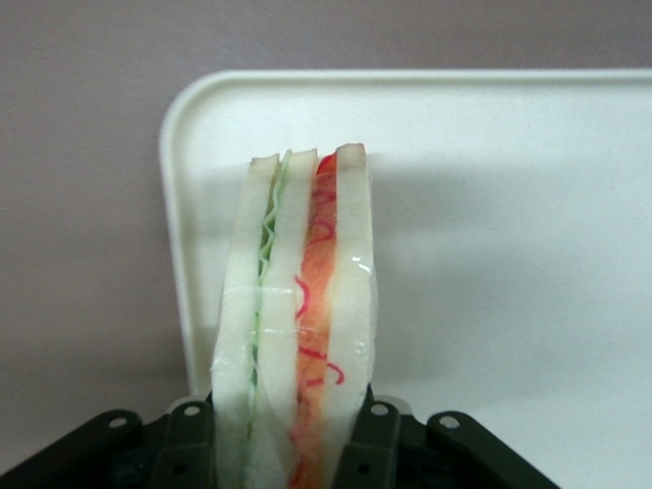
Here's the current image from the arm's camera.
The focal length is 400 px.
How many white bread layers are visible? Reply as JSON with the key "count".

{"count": 3}

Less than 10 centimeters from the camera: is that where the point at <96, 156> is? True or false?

false

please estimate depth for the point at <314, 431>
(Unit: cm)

Looking through the camera, the point at <314, 431> is about 11 centimeters away.

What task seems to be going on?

Picking or placing a sandwich

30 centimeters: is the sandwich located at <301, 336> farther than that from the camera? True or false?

false

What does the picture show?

A black gripper is around a wrapped sandwich with green and orange-red fillings, above a white tray on a plain greyish-brown surface.

